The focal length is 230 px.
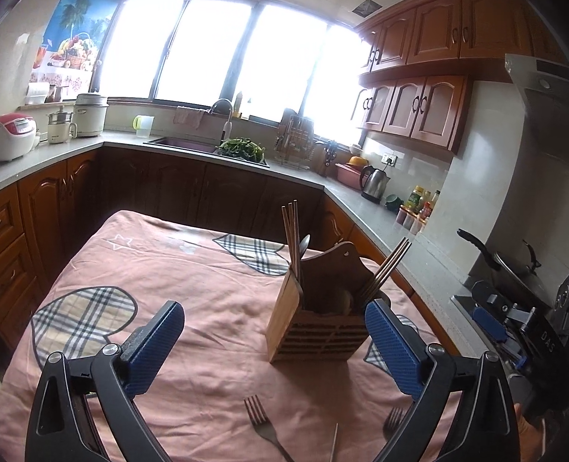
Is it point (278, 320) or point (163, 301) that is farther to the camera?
point (163, 301)

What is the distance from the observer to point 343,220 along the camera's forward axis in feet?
3.58

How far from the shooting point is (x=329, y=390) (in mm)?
272

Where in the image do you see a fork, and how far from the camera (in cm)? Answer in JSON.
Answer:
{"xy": [263, 424], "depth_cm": 20.2}

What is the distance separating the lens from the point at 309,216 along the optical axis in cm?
143.3

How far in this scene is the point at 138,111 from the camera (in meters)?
1.40

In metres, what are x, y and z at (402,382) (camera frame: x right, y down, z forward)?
(0.046, 0.057, 0.066)

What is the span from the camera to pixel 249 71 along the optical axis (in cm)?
159.8

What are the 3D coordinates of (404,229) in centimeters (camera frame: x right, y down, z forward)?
(61.6, -1.3, 107.2)

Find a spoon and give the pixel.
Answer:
(305,245)

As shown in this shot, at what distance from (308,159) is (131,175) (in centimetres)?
122.5

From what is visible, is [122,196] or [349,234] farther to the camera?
[122,196]

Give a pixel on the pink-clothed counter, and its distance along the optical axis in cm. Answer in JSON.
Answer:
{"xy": [194, 275], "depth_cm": 40.5}

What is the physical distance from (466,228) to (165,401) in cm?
103.2

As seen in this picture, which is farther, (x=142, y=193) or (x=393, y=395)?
(x=142, y=193)

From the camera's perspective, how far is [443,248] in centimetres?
81.0

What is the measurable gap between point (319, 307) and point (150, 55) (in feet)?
7.49

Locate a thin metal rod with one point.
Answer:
(334, 440)

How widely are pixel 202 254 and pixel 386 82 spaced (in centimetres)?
159.8

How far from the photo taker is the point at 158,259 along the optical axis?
0.41 metres

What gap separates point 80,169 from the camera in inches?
32.78
